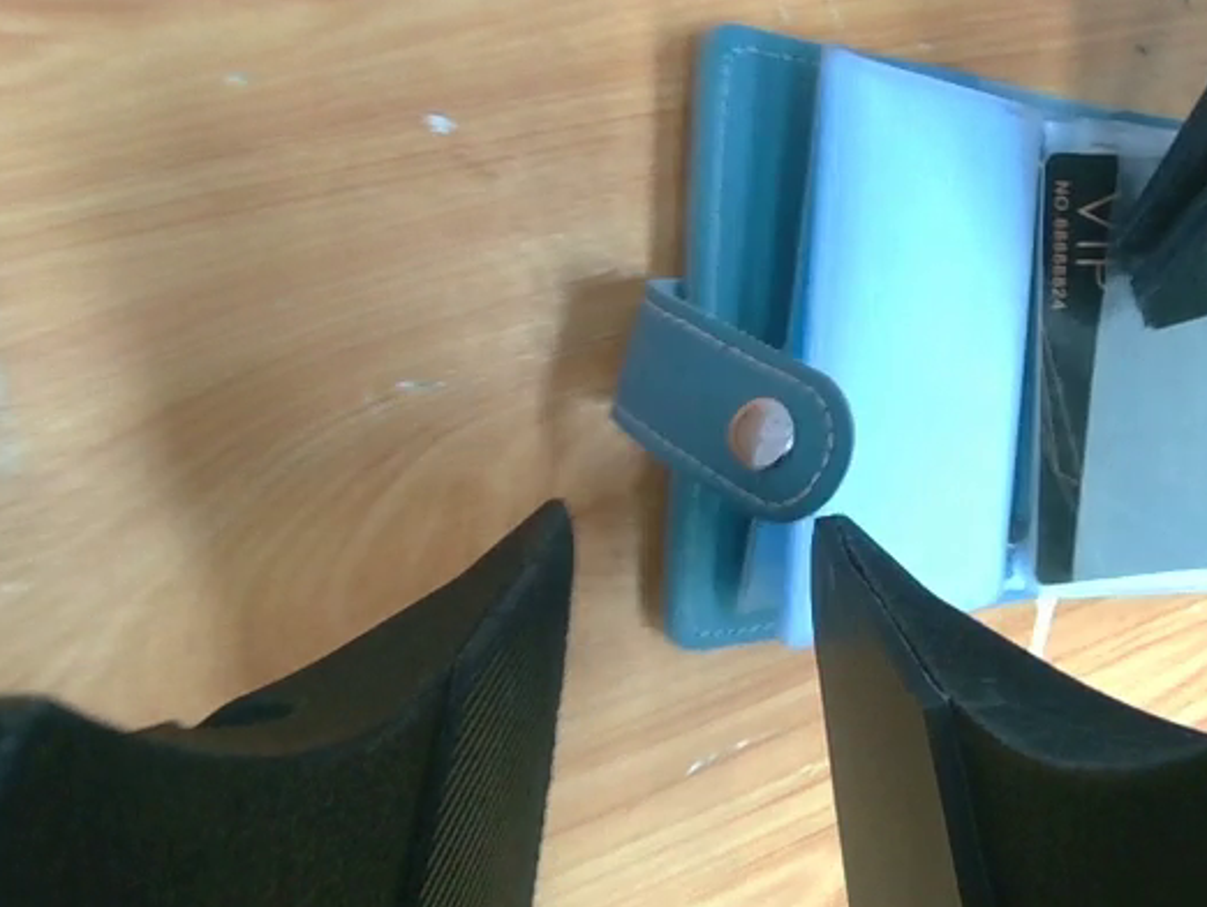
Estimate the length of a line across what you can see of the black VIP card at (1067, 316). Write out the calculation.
Physical size ≈ 8.4 cm
Edges: (1043, 582), (1082, 153)
Size in pixels = √((1082 - 1043)² + (582 - 153)²) = 431 px
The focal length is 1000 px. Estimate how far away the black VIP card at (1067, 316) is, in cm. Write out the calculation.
Distance = focal length × physical size / size in pixels = 1000 × 8.4 / 431 = 19.5 cm
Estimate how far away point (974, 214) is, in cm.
18.2
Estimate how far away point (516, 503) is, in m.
0.163
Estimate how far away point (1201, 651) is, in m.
0.244
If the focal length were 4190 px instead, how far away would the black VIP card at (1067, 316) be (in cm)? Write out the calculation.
Distance = focal length × physical size / size in pixels = 4190 × 8.4 / 431 = 81.7 cm
